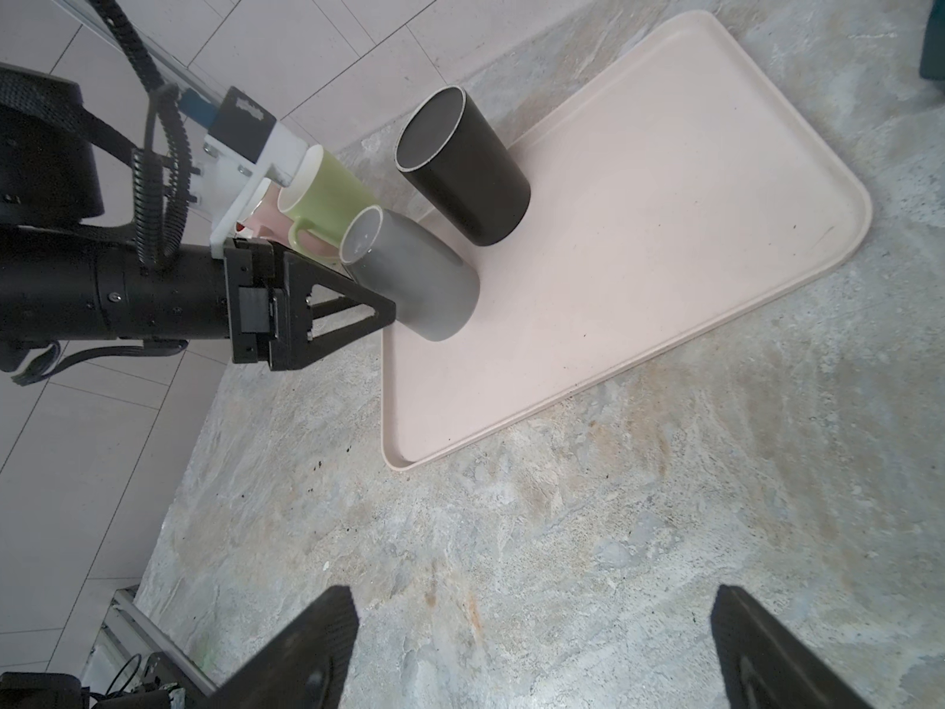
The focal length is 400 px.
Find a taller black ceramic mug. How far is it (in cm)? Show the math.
Location: (454, 161)
Edges: (429, 200), (499, 139)
Apparent size = √((499 − 429)² + (200 − 139)²) = 93 px
Real size ≈ 7.6 cm
Depth = focal length × real size / apparent size = 400 × 7.6 / 93 = 32.7 cm
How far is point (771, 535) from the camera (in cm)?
20.2
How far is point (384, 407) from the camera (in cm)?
38.2
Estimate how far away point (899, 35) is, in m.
0.247
